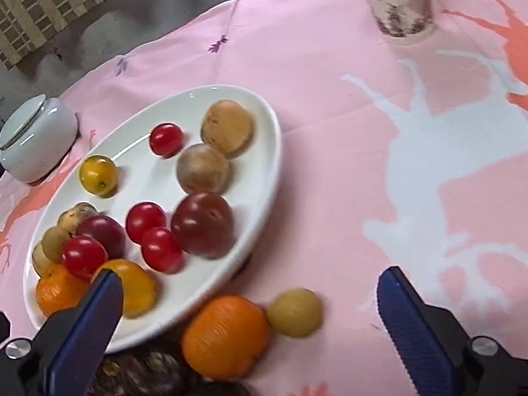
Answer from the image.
Q: In which direction, rightward or leftward from the camera, would a sideways sweep of the white jar near 40,133 bring it into contact with the larger brownish round fruit near 202,222?
A: Rightward.
Q: If a tape measure were stretched from the larger brownish round fruit near 202,222 to the white jar near 40,133, which way would it unroll in the image, left or right?
A: Left.
Q: If you convert top-origin pixel y to y-up coordinates using y' = height - y, which has the larger y', the larger brownish round fruit near 202,222 or the white jar near 40,133?
A: The white jar.
Q: Which would take less wrapping paper to cover completely, the white jar near 40,133 or the larger brownish round fruit near 202,222?
A: The larger brownish round fruit.
Q: To keep a napkin apart from the white oval plate near 149,176, which side of the photo, left or right, should it be placed on?
A: Right.
